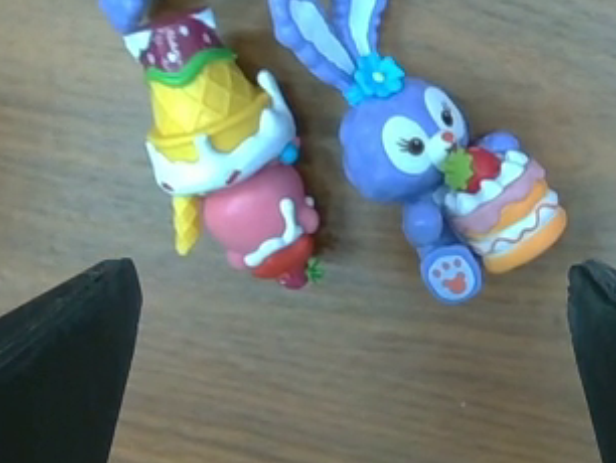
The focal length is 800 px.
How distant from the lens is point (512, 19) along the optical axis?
0.213 metres

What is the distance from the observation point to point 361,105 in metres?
0.200

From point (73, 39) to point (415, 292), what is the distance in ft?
0.425

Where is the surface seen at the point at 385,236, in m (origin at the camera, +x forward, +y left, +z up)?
(0.235, -0.023, -0.001)

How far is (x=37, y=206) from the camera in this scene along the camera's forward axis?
259 millimetres

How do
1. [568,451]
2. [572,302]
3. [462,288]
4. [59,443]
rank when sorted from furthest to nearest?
[568,451] → [462,288] → [572,302] → [59,443]

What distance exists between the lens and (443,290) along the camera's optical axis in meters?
0.199

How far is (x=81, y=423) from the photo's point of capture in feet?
0.408

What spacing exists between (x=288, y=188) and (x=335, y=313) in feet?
0.160

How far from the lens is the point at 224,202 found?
0.699 ft

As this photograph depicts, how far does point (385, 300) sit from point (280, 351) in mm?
38

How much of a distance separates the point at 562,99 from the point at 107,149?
138 mm

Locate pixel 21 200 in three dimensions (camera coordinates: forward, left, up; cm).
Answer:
(26.0, 9.2, 1.0)

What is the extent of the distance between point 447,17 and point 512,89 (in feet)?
0.089

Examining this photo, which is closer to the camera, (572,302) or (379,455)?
(572,302)

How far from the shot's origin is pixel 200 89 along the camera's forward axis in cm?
20.0

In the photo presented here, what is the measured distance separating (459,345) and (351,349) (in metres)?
0.033

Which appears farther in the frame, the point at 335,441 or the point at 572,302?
the point at 335,441

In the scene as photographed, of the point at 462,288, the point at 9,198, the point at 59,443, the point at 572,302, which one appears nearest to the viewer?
the point at 59,443

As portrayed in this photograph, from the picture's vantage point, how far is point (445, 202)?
0.197 m

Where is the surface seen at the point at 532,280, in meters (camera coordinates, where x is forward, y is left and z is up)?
(0.229, -0.065, -0.014)

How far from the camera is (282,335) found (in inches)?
9.85

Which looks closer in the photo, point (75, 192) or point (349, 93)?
point (349, 93)
